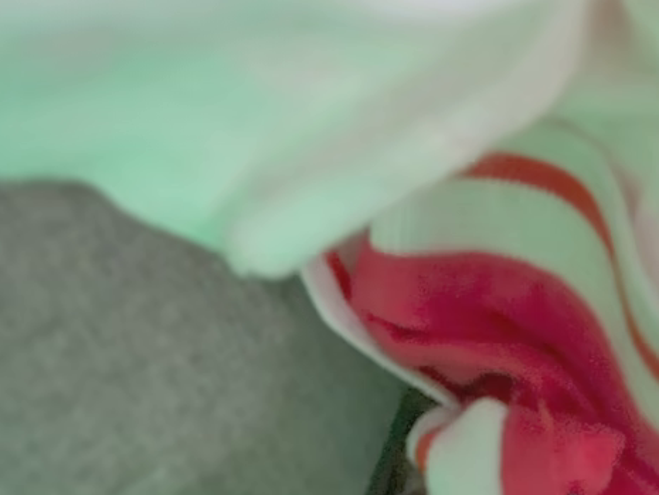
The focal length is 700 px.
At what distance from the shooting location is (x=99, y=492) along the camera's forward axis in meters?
0.091

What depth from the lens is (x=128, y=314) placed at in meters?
0.094

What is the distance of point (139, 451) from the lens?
0.306 feet

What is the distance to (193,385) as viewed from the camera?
9.7cm

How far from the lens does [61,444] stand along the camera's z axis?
0.090 meters

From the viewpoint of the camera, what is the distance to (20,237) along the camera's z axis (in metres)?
0.091

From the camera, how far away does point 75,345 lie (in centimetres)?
9.2

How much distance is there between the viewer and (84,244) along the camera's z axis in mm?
93
